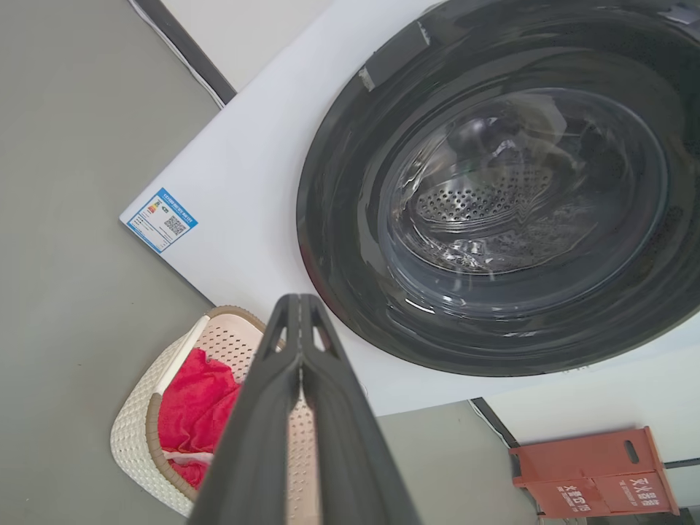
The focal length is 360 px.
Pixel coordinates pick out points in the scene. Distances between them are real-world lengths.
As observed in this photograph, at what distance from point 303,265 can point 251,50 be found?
2.533 feet

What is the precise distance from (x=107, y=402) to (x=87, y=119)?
50.4 cm

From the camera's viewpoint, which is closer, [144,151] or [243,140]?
[243,140]

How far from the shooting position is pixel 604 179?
0.457 m

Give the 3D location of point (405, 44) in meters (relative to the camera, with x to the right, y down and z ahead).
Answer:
(0.055, -0.224, 0.381)

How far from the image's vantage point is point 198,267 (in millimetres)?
617

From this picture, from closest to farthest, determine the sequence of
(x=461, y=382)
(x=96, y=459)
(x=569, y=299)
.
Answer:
(x=96, y=459) → (x=569, y=299) → (x=461, y=382)

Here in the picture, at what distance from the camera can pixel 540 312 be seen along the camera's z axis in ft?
1.848

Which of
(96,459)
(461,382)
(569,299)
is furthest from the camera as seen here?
(461,382)

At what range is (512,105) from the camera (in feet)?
1.427

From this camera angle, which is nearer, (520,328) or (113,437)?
(113,437)

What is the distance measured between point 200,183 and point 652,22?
1.798ft

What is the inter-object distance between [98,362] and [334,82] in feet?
1.597

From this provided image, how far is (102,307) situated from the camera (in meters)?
0.489

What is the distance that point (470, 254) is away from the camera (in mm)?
571

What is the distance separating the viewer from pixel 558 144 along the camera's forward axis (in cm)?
45.4

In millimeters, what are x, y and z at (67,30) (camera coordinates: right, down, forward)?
(-552, -459, 631)

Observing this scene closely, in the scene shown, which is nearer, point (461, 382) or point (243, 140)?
point (243, 140)

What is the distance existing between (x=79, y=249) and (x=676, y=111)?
75.5 centimetres

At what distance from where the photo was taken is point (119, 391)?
0.462m

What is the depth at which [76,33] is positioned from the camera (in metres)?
0.646

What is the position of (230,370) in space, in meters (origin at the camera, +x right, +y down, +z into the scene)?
(-0.205, 0.184, 0.584)

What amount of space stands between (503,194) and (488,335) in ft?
0.722
